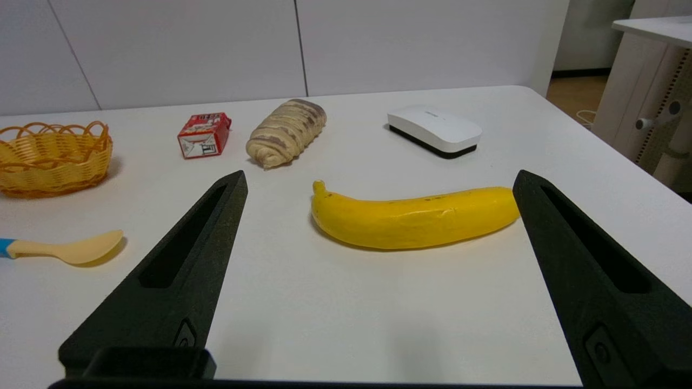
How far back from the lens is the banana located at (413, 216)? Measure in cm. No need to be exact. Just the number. 28
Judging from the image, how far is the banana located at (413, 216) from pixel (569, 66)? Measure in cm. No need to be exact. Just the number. 332
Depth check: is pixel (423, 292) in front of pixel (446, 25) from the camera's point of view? yes
